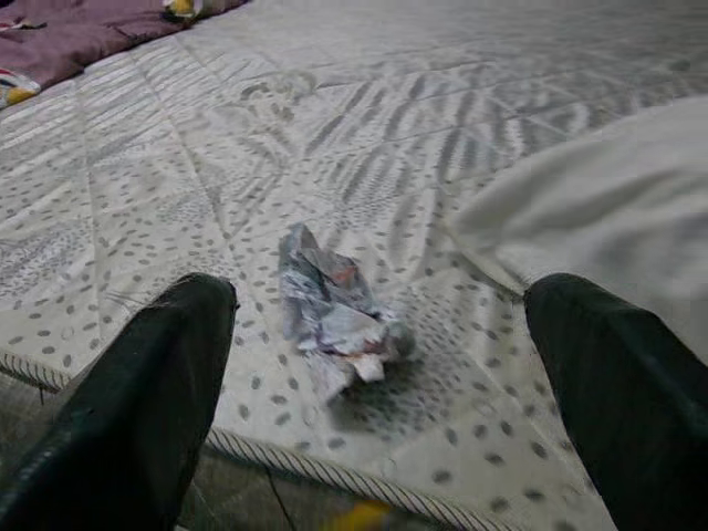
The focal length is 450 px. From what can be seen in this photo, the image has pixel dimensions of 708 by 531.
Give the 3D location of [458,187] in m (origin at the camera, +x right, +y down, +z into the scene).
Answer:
(0.096, -0.069, 0.416)

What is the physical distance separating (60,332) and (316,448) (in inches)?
7.62

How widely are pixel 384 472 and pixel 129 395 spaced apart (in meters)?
0.186

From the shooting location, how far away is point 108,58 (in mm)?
786

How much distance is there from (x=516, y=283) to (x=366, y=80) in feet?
1.502

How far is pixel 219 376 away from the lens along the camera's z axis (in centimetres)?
9.3

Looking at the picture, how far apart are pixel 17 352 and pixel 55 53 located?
631 mm

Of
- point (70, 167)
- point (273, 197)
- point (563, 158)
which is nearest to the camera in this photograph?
point (563, 158)

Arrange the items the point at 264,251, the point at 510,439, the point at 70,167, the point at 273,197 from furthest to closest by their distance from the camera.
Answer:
1. the point at 70,167
2. the point at 273,197
3. the point at 264,251
4. the point at 510,439

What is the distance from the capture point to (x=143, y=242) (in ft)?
1.204

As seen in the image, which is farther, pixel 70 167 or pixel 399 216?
pixel 70 167

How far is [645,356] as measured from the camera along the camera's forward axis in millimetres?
66

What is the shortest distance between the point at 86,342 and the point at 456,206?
0.977 ft

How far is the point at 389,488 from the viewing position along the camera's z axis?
0.213 m

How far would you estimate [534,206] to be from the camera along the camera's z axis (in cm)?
27.9

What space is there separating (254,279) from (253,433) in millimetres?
121

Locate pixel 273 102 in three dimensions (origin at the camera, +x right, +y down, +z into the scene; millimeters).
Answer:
(-107, -213, 598)

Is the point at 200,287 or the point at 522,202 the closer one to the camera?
the point at 200,287

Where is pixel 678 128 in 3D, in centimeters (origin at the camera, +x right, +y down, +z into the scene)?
(17.1, -7.0, 23.5)

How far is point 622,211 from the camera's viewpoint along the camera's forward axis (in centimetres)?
23.5

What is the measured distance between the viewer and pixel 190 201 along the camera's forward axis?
16.24 inches

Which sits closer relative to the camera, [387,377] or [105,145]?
[387,377]

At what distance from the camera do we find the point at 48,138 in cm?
53.8
